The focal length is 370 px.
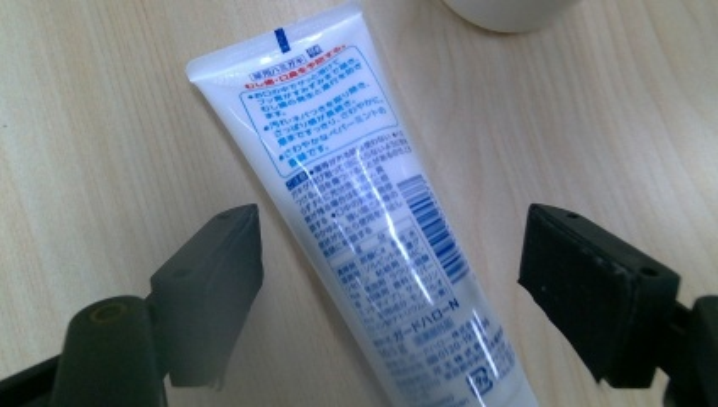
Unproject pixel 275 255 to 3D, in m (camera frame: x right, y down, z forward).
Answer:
(-0.029, 0.018, 0.129)

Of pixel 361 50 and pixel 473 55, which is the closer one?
pixel 361 50

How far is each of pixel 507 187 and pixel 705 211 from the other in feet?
0.303

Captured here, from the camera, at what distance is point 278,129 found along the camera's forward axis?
0.112 metres

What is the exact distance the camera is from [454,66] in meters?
0.142

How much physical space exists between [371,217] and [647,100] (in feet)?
0.451

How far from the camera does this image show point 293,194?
109 millimetres

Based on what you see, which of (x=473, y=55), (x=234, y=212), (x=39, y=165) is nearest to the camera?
(x=234, y=212)

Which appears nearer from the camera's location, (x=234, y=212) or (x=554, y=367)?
(x=234, y=212)

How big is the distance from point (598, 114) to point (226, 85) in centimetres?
14.5

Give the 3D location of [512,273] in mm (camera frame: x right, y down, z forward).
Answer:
(60, 28, 143)

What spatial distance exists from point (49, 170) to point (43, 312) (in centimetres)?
4.6

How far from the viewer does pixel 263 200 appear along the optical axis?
0.129 metres

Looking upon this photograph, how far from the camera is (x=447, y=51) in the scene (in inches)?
5.57

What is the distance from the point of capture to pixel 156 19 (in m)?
0.126

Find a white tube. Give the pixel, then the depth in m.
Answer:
(364, 204), 0.104 m

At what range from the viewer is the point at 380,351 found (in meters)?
0.107

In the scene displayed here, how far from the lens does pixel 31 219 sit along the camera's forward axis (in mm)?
117
